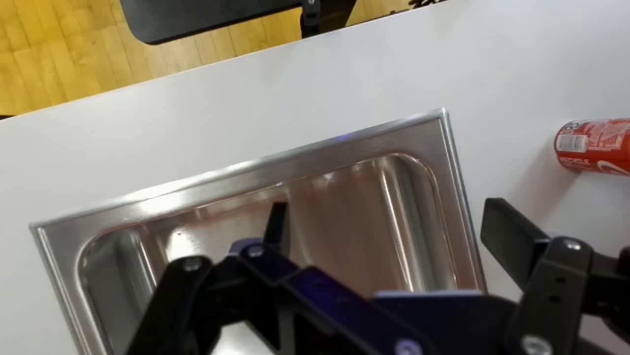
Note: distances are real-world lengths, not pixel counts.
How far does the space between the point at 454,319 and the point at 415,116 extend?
1.126 ft

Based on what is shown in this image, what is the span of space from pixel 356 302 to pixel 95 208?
0.407 m

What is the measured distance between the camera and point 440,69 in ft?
1.321

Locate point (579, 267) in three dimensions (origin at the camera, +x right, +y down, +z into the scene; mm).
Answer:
(76, 26, 105)

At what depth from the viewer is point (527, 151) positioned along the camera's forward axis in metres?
0.418

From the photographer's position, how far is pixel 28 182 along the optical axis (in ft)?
1.305

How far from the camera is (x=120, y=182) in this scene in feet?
1.320

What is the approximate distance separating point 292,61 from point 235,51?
943 mm

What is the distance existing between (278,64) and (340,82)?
7.0 cm

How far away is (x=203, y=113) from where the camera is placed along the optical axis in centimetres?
39.7

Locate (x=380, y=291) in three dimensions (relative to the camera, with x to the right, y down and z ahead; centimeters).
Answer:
(9.3, 16.6, 53.0)

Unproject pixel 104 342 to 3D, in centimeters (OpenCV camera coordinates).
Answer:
(-25.2, 19.4, 42.7)

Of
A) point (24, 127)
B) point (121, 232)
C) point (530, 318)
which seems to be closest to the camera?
point (530, 318)

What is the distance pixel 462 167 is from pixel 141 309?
0.460 meters

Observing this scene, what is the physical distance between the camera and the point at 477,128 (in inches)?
16.21

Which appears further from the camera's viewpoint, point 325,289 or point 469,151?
point 469,151

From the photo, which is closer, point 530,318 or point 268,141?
point 530,318

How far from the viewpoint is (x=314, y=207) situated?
1.657 ft

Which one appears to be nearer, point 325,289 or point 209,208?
point 325,289

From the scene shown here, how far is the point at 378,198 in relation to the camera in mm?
504

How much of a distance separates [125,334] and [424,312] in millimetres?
491

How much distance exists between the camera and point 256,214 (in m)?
0.507

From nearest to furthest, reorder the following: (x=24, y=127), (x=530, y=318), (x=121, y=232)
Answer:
(x=530, y=318)
(x=24, y=127)
(x=121, y=232)
